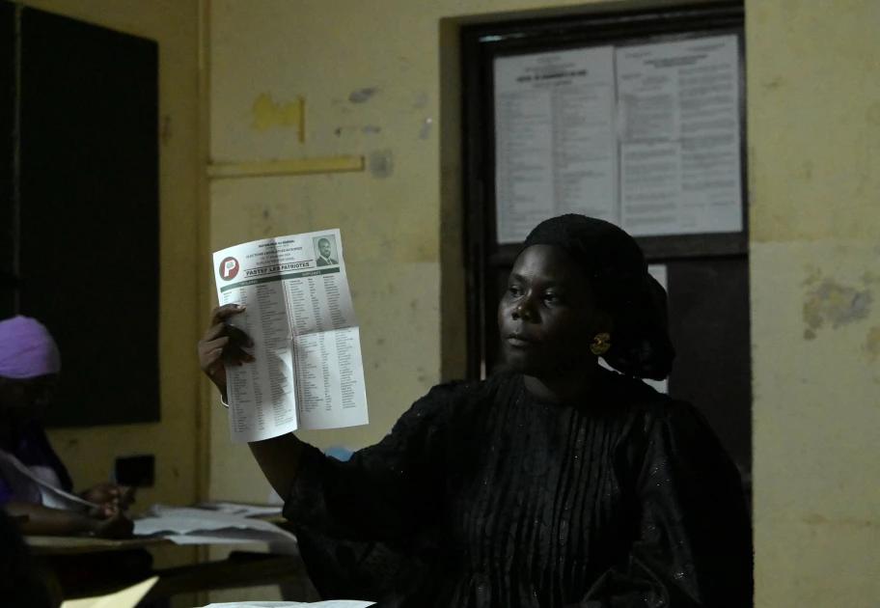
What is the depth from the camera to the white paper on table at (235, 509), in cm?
389.1
